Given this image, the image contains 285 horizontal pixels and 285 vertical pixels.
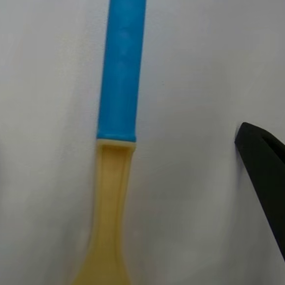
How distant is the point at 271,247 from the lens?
139mm

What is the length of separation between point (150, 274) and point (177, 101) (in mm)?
73

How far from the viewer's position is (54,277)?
128mm

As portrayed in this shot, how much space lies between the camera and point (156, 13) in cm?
13.7

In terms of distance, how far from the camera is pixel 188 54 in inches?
5.43

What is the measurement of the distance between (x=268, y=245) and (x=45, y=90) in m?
0.11

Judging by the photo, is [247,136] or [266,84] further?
[266,84]

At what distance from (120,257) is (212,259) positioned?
1.51 inches

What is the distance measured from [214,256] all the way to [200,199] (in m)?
0.03

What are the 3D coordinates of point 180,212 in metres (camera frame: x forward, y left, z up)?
(0.135, -0.015, -0.029)

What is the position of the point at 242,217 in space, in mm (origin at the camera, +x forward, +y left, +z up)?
(138, -40, -31)

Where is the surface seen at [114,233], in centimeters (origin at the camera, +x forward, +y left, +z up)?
(12.9, 1.2, -3.7)

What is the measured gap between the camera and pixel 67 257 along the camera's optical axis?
0.13 m

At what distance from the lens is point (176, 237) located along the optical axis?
0.14m

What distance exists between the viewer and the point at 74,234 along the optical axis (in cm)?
13.0

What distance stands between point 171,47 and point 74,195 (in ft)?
0.24

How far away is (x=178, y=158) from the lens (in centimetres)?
13.6

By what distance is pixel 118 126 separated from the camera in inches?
5.13
